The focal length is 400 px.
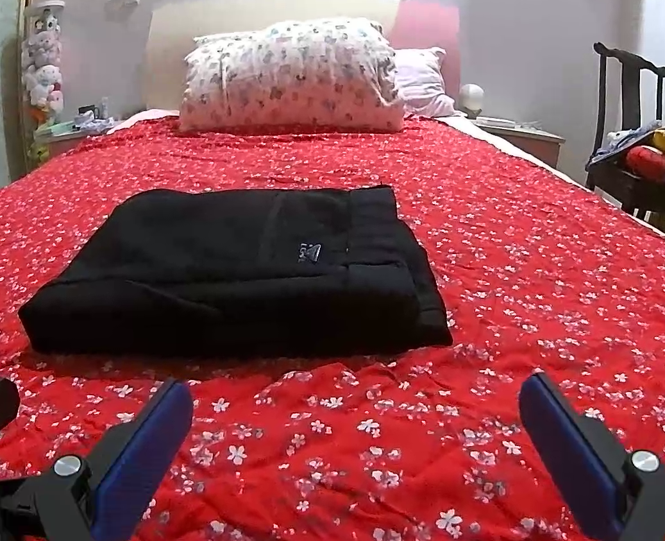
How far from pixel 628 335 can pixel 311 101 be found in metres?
0.999

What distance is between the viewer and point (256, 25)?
1493mm

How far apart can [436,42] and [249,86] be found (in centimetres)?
101.6

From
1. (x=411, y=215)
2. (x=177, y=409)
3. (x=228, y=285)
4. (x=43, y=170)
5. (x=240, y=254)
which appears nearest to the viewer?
(x=177, y=409)

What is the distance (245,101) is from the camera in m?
1.035

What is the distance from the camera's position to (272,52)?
1.017m

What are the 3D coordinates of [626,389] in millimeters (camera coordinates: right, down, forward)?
(181, 76, 186)

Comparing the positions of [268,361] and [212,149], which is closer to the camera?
[268,361]

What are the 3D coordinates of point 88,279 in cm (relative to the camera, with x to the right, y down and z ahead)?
(-17.5, 0.7, 24.2)

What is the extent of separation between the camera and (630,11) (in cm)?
144.5

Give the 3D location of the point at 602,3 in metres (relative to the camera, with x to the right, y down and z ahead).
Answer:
(1.523, -1.546, 1.464)

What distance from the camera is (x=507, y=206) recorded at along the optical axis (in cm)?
53.9

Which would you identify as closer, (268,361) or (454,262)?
(268,361)

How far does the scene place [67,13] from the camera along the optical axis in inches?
55.68

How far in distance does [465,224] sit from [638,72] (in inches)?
66.95

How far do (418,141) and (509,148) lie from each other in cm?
28.5

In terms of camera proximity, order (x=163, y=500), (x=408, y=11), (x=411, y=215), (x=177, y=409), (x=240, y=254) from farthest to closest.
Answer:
(x=408, y=11), (x=411, y=215), (x=240, y=254), (x=163, y=500), (x=177, y=409)

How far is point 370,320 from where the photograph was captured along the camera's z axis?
0.239 meters

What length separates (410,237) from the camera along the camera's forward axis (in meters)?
0.312

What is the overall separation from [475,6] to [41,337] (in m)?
2.080

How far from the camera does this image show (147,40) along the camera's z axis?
4.893 ft

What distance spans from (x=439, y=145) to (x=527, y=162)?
0.245 metres
